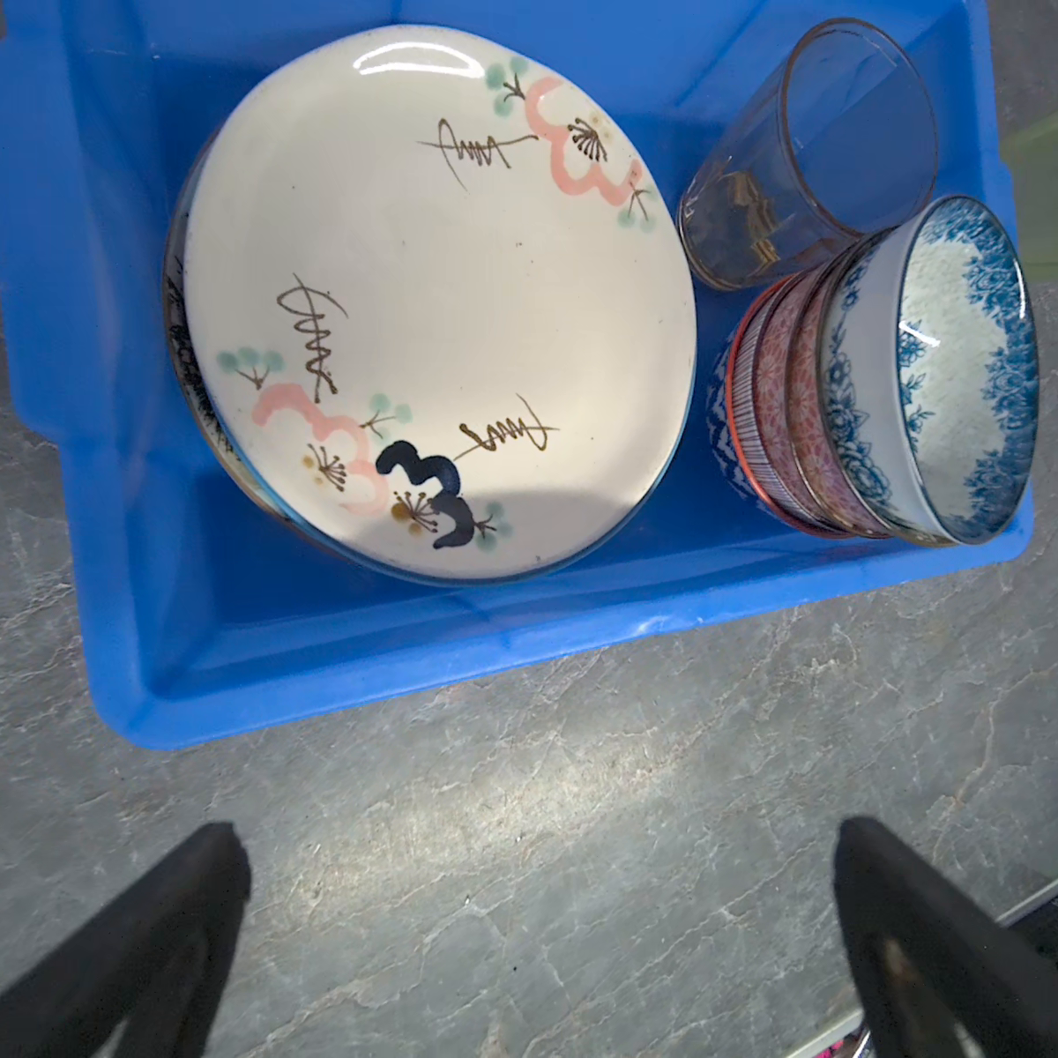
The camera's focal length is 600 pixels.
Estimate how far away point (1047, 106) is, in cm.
44.0
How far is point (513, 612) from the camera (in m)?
0.204
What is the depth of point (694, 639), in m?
0.325
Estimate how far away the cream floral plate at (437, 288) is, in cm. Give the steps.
Actual span: about 19.9 cm
Edges: (199, 372), (677, 239)
Apparent span = sqrt((677 - 199)^2 + (372 - 239)^2) = 496 px
Depth = focal length * actual span / apparent span = 600 * 19.9 / 496 = 24.1 cm
